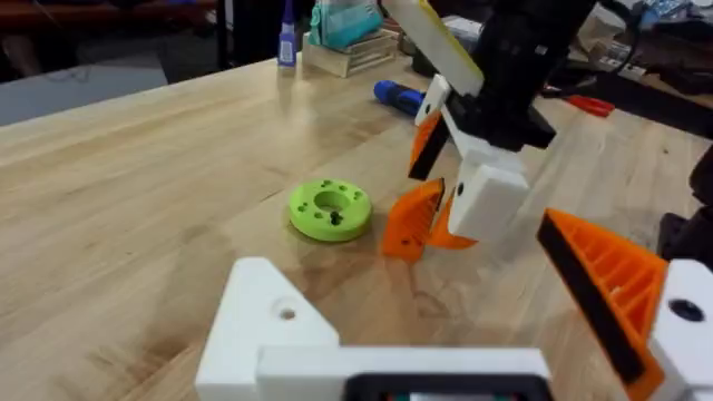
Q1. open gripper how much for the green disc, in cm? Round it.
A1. 8 cm

